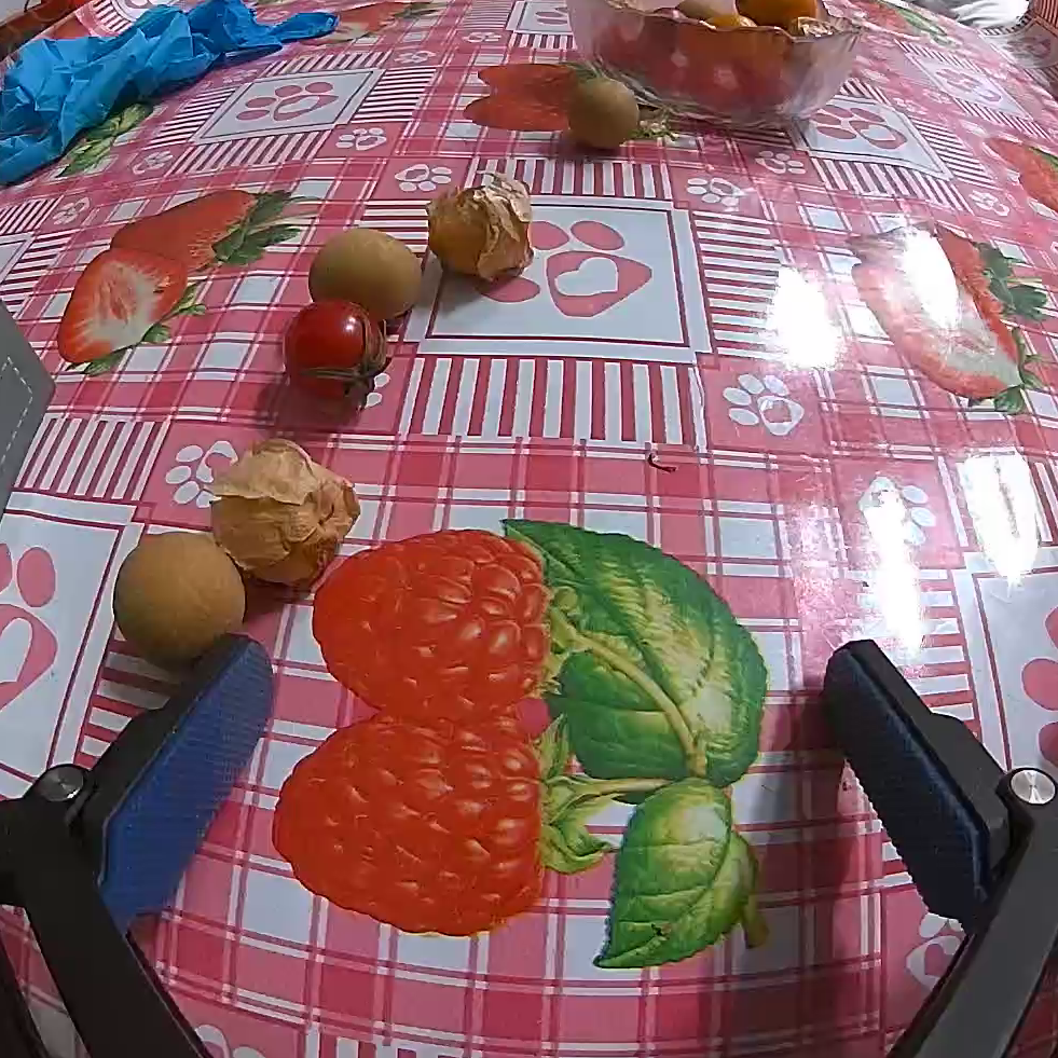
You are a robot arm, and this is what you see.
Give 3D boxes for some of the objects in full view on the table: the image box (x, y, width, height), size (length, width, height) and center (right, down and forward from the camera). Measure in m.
1. brown round fruit: [113, 532, 133, 136], [0.023, 0.019, 0.025], [-0.061, 0.017, 0.110] m

